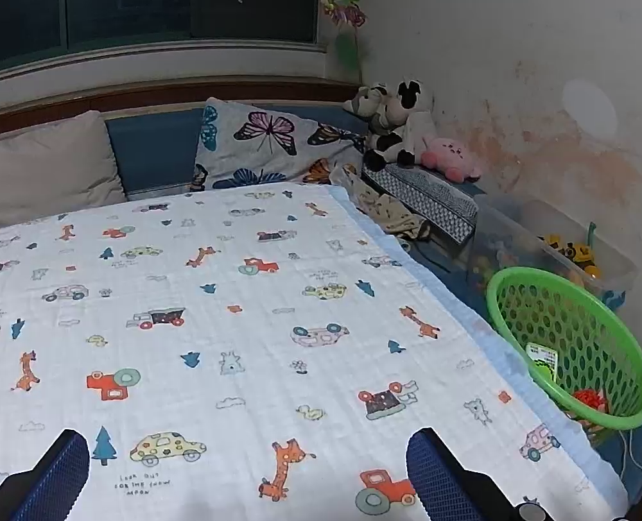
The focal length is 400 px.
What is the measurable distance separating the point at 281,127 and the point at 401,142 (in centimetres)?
43.8

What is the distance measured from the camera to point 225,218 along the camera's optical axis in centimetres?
56.1

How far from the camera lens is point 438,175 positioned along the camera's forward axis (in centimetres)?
134.2

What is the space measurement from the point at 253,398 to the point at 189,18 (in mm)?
2153

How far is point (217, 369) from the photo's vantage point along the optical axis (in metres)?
0.30

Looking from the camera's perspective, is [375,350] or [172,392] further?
[375,350]

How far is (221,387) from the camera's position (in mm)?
286

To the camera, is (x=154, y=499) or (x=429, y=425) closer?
(x=154, y=499)

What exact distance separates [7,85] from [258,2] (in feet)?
4.58

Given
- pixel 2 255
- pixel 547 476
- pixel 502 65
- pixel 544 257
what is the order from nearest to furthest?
pixel 547 476 → pixel 2 255 → pixel 544 257 → pixel 502 65

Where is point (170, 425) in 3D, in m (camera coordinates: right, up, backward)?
(-0.105, -0.116, -0.248)

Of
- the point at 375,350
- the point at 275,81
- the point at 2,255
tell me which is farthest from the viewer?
the point at 275,81

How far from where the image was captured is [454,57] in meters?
1.30

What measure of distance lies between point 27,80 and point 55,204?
1038mm

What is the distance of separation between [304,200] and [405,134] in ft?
2.93

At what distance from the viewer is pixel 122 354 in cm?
30.0

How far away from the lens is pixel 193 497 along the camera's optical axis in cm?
20.2

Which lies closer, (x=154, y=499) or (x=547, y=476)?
(x=154, y=499)

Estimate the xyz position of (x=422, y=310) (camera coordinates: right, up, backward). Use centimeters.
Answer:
(11.0, -5.0, -41.6)

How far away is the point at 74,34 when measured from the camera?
1.52 meters

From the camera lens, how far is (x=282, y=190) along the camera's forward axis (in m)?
0.69

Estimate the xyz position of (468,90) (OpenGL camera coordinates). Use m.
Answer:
(0.557, 0.627, -1.289)

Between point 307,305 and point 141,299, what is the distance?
0.557ft
